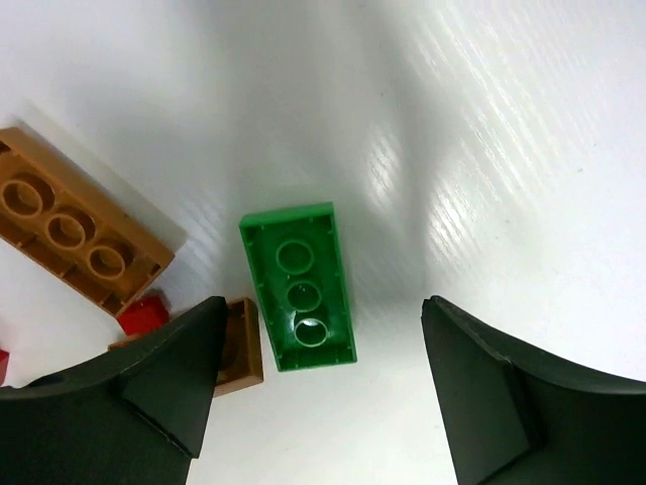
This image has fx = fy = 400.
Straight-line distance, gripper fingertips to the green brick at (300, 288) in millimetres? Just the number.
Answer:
11
